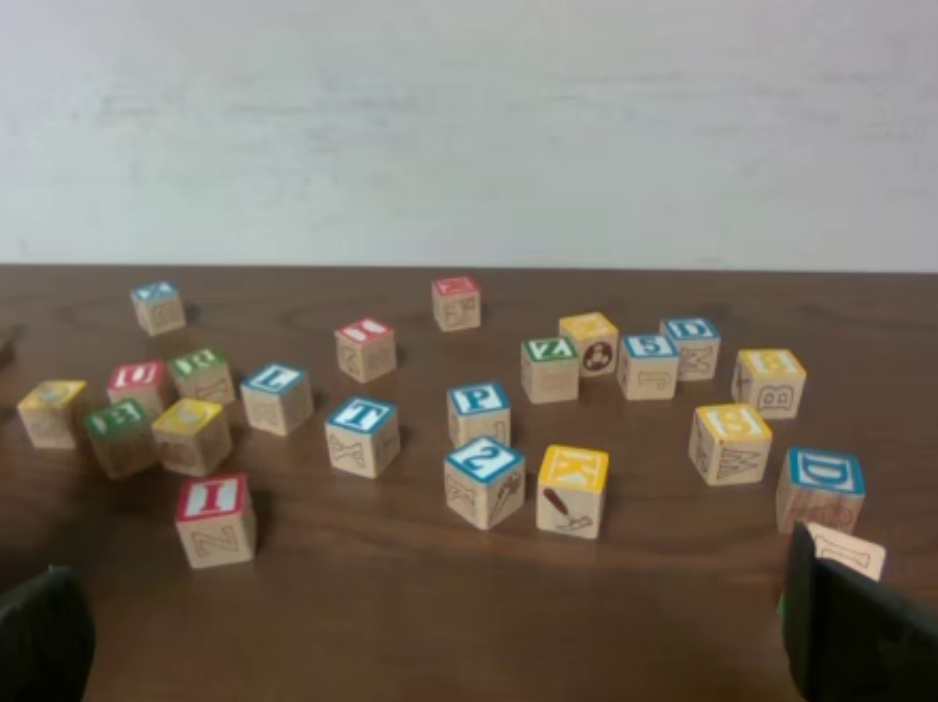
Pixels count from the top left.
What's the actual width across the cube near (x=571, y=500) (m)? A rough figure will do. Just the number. 0.03
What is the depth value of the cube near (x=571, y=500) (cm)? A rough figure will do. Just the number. 32
